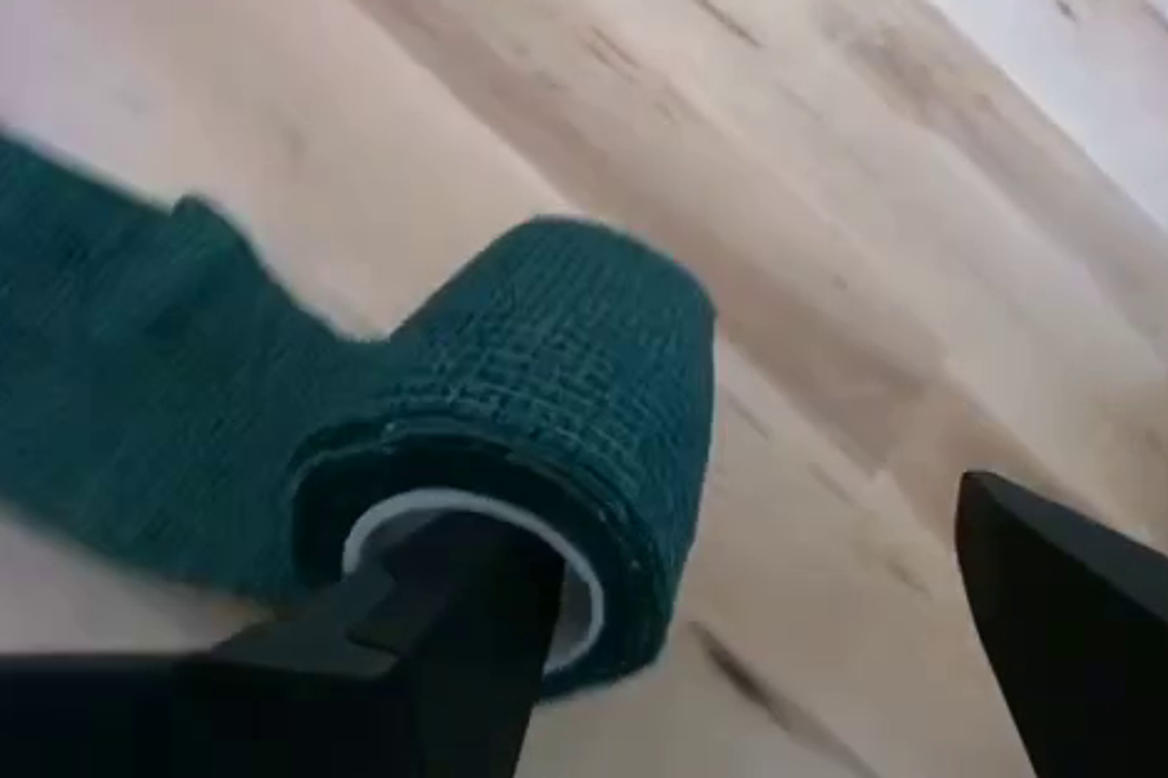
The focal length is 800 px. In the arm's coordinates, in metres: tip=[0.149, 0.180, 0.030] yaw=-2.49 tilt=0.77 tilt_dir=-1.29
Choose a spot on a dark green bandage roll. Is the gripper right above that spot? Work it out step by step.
Dark green bandage roll: pixel (127, 389)
Spot straight below the gripper: (670, 533)
Gap right in the picture ≈ -0.087 m
Gap up in the picture ≈ 0.015 m
Picture right, in the arm's axes = (cos(yaw), sin(yaw)) = (cos(-2.49), sin(-2.49)) = (-0.795, -0.606)
Picture up, in the arm's axes = (-sin(yaw), cos(yaw)) = (0.606, -0.795)
Move = gap right × picture right + gap up × picture up = -0.087 × (-0.795, -0.606) + 0.015 × (0.606, -0.795) = (0.078, 0.041) m
Goal = tip + move = (0.149, 0.180) + (0.078, 0.041) = (0.227, 0.221) m
Distance to move = √(0.078² + 0.041²) = 0.088 m
Lined up (within 0.02 m)? 0.088 ≥ 0.02, so no
